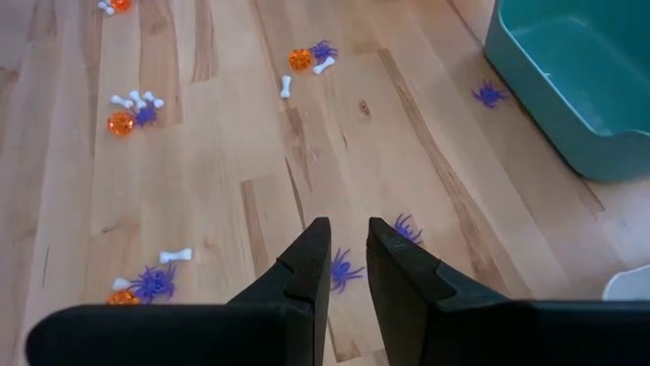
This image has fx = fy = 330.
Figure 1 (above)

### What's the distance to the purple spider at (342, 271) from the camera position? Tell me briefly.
Looks like 24.7 centimeters.

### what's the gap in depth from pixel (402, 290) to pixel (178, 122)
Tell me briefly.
Approximately 24.5 centimeters.

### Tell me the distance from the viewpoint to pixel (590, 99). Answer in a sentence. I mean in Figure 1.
It's 29.5 centimeters away.

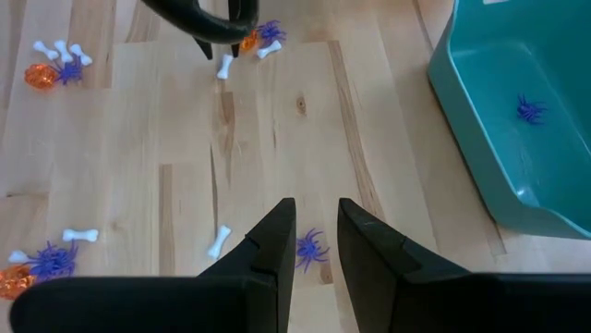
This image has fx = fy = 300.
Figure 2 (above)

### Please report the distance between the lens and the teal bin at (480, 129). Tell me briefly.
Estimated at 22.0 centimeters.

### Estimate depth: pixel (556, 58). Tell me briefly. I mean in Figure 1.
Roughly 31.7 centimeters from the viewpoint.

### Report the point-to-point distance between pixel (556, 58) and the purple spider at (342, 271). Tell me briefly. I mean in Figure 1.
29.2 centimeters

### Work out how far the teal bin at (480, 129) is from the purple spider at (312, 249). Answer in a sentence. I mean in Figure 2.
It comes to 15.5 centimeters.

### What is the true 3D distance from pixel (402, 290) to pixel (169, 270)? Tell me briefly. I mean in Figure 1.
Looks like 23.1 centimeters.

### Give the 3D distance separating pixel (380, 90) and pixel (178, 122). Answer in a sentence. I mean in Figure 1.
The distance is about 20.0 centimeters.

